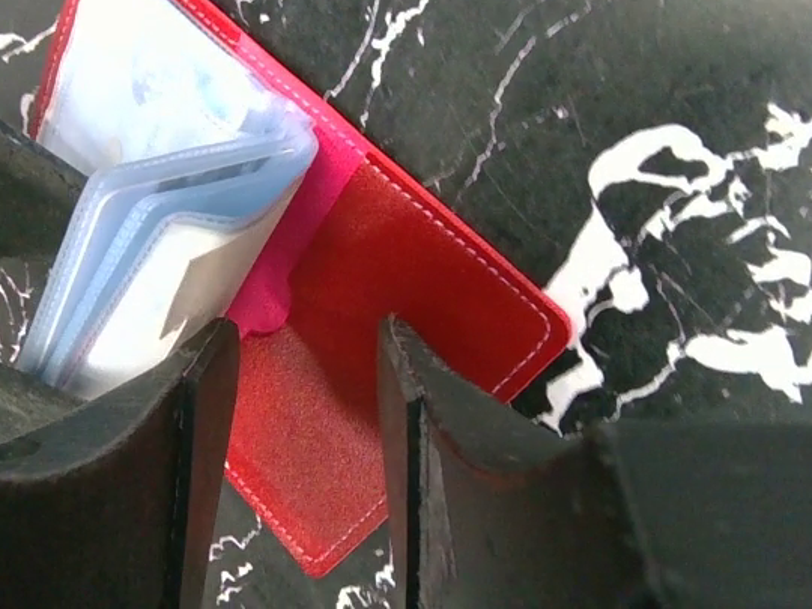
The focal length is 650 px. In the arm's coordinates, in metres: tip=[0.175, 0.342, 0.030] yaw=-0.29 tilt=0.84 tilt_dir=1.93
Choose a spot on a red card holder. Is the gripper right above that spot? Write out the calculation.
Red card holder: pixel (370, 254)
Where the gripper would land: (330, 318)
Error right in the picture ~ 0.012 m
Error up in the picture ~ 0.017 m
Picture right, in the arm's axes = (cos(yaw), sin(yaw)) = (cos(-0.29), sin(-0.29)) = (0.958, -0.286)
Picture up, in the arm's axes = (-sin(yaw), cos(yaw)) = (0.286, 0.958)
Move = error right * picture right + error up * picture up = 0.012 * (0.958, -0.286) + 0.017 * (0.286, 0.958) = (0.016, 0.013) m
Target = tip + move = (0.175, 0.342) + (0.016, 0.013) = (0.191, 0.355) m
Distance to move = sqrt(0.016**2 + 0.013**2) = 0.021 m
Lined up (within 0.02 m)? 0.021 >= 0.02, so no
